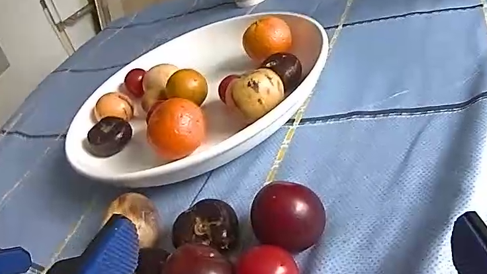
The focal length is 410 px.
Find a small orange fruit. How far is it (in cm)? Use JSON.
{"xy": [266, 37], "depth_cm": 36.8}
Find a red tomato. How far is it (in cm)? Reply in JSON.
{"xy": [266, 273], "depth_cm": 17.9}
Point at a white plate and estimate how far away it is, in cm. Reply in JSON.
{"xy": [211, 49], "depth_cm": 44.9}
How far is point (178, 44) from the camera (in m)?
0.455
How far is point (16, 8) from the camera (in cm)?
127.8
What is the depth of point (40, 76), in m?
1.383
